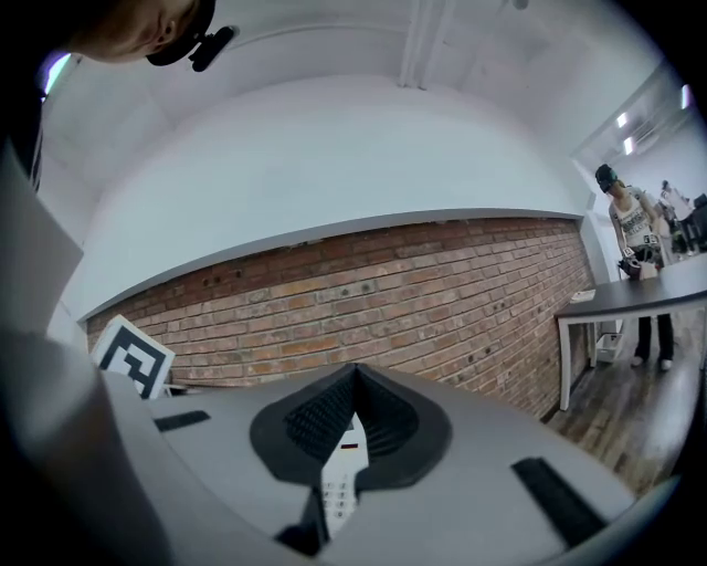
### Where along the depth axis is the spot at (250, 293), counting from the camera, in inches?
roughly 25.4in

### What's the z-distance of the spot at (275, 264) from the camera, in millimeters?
roughly 678mm

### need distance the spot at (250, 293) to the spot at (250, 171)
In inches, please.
roughly 22.5in

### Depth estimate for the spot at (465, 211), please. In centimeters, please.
roughly 66.1cm

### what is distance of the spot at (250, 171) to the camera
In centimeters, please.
roughly 62.4cm

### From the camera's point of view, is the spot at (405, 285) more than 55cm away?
yes

